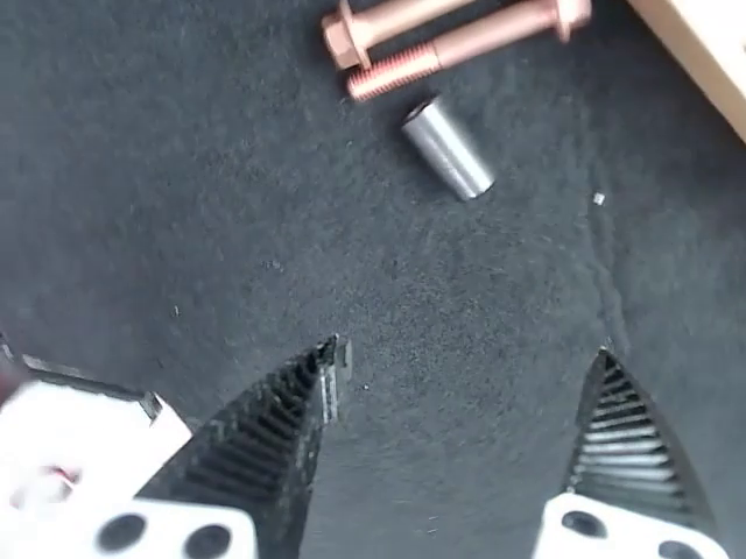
How far apart, point to point, are the grey metal sleeve at 449,150 and the black felt tabletop at 176,175? 4.0 in
Give me the range from the camera to the black felt tabletop at 176,175. 7.9 in
How far off is the grey metal sleeve at 449,150 from whoever took this picture? 7.6 in
